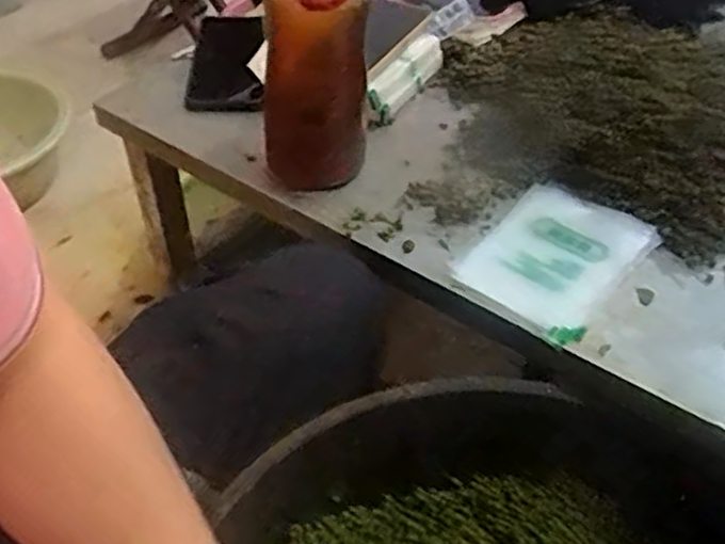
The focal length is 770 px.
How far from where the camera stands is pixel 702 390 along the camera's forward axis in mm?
521

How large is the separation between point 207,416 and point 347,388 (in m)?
0.10

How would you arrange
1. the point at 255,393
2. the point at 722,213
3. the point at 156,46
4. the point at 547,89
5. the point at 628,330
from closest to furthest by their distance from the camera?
the point at 255,393 → the point at 628,330 → the point at 722,213 → the point at 547,89 → the point at 156,46

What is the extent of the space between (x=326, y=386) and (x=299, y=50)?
283 millimetres

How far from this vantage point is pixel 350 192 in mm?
688

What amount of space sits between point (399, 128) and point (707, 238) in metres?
0.31

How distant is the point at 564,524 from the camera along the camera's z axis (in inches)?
22.90

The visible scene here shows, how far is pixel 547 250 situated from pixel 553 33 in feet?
1.20

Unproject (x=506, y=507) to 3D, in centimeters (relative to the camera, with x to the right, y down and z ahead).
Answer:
(10.9, 17.8, 58.7)

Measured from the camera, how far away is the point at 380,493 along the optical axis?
58.4 centimetres

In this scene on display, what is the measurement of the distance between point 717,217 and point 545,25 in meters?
0.37

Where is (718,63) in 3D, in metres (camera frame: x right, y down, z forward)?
(0.377, -0.221, 0.821)

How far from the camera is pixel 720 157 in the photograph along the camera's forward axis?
2.153ft

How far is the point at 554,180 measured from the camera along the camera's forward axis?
0.68 metres

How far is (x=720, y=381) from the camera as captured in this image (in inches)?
20.86

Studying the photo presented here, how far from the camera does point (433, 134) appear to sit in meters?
0.77

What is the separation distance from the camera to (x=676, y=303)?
23.17 inches

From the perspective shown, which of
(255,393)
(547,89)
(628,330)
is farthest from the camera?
(547,89)

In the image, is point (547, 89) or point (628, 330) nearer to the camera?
point (628, 330)

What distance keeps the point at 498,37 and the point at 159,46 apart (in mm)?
1179

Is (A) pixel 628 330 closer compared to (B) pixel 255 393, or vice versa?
(B) pixel 255 393

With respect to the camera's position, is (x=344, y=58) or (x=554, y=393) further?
(x=344, y=58)

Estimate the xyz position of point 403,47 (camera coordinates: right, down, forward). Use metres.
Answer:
(0.043, -0.236, 0.815)
